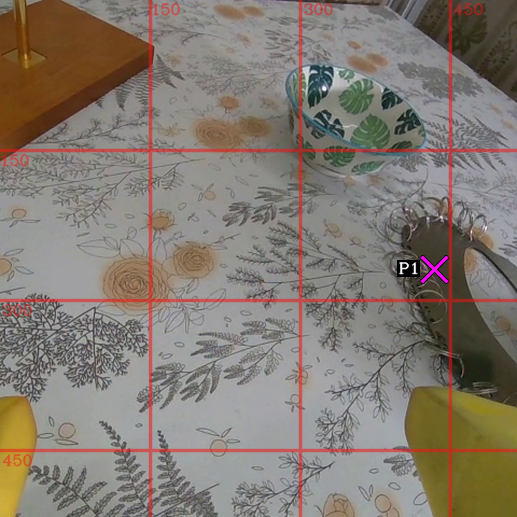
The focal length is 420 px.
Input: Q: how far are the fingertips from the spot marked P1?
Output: The fingertips are 27.5 cm from the spot marked P1.
